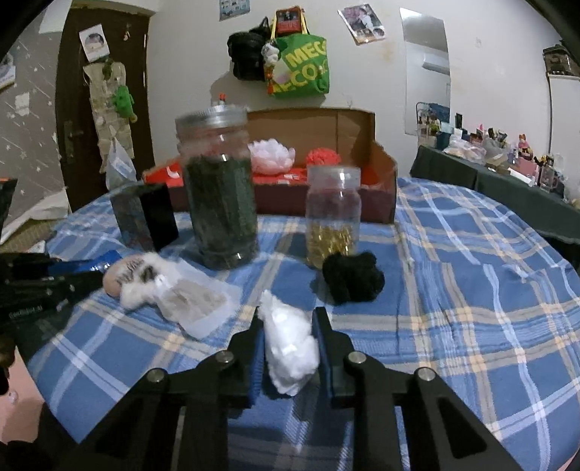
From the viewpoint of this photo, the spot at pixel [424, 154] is 105.6 cm away.
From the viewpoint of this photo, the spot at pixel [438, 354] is 10.1 cm away.
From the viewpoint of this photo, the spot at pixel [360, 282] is 14.2 cm away.
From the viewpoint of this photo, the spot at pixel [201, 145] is 14.2 cm away.
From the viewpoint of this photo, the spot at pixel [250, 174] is 17.3 cm away.
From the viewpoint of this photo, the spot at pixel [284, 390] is 8.8 cm away.
